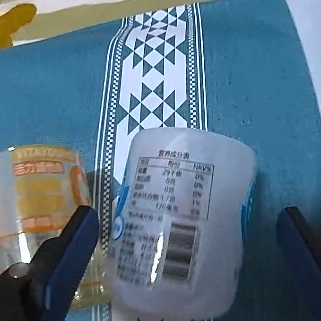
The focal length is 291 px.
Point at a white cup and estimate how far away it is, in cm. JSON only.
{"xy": [180, 224], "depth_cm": 10.1}
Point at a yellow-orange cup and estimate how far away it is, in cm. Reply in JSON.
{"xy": [38, 205], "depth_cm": 11.2}
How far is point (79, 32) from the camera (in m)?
0.230
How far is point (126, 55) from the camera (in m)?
0.202
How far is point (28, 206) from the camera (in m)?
0.110
